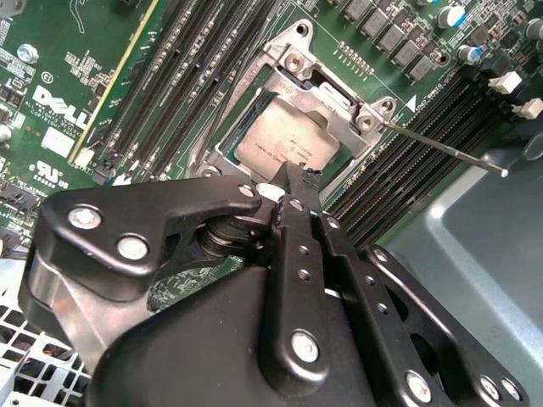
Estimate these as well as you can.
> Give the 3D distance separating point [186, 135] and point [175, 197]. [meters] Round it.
0.09 m.
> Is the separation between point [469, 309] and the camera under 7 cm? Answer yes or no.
No.
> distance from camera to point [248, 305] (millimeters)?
75 mm.
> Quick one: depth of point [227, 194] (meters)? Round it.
0.11 m.
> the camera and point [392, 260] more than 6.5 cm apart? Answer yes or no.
Yes.
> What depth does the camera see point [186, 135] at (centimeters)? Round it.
17 cm.
